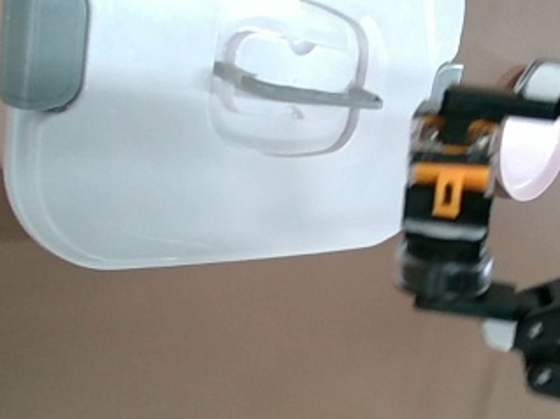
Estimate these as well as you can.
camera range to the box at (185, 14) (cm): 37.7
the switch at (448, 183) depth from viewpoint (cm): 20.0
Distance (the box at (185, 14), the switch at (448, 183)) (cm): 22.5
